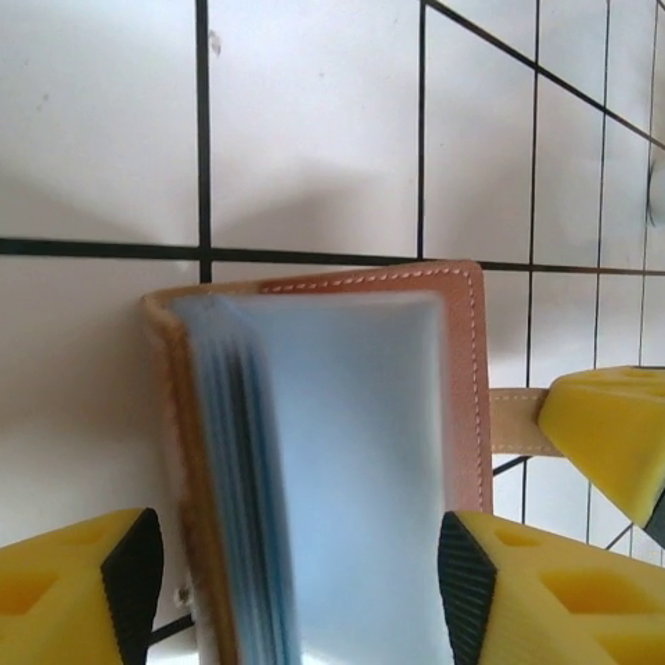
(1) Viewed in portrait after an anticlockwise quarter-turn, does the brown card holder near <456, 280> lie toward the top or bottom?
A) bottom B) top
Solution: B
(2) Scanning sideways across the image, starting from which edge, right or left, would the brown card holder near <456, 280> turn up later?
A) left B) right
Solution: A
